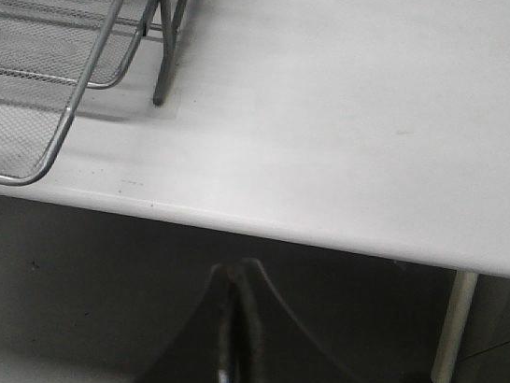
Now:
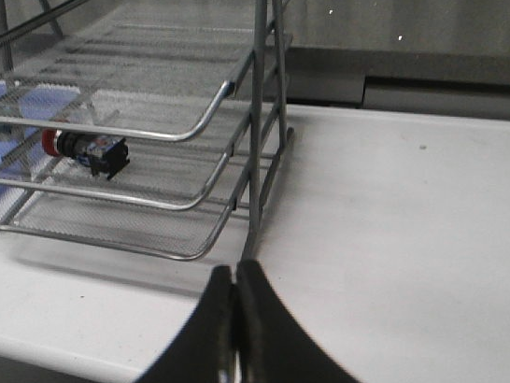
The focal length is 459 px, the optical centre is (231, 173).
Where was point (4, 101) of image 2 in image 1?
out of view
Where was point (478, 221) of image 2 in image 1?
[382, 39]
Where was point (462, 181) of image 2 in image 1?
out of view
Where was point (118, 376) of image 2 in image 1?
[46, 196]
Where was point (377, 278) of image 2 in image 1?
[285, 98]
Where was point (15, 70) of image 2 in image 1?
out of view
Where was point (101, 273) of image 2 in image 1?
[13, 101]
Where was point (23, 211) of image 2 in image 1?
out of view
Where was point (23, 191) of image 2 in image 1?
out of view
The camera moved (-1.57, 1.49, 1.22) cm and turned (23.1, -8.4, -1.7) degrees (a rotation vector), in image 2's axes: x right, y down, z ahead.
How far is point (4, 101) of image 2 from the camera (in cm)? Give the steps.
In image 1: out of view, so can't triangulate
Estimated depth ≈ 42.2 cm
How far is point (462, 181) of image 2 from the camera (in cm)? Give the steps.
In image 1: out of view, so can't triangulate
Estimated depth ≈ 54.6 cm
